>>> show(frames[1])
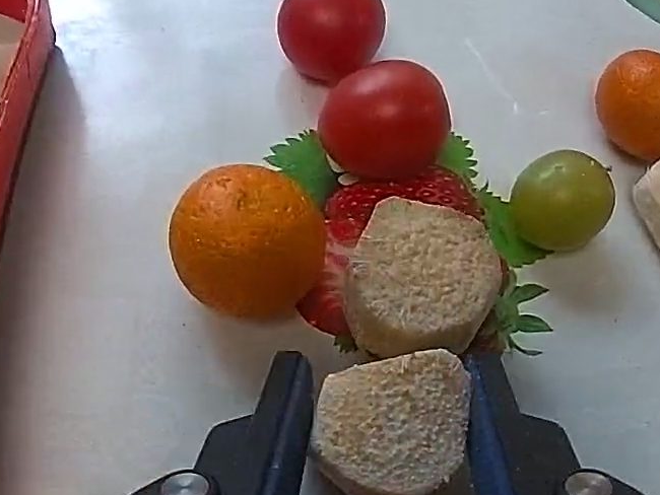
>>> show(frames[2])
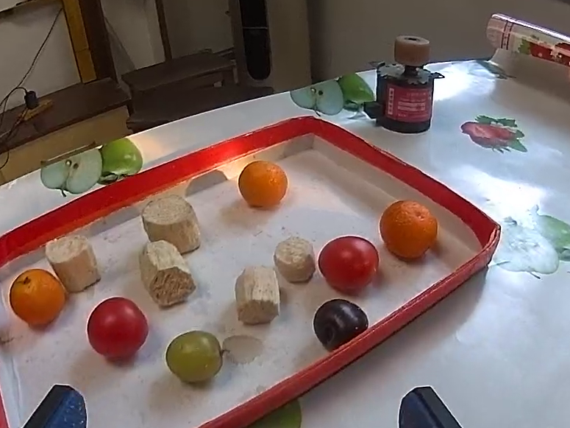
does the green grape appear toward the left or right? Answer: Left
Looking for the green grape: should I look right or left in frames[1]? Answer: Right
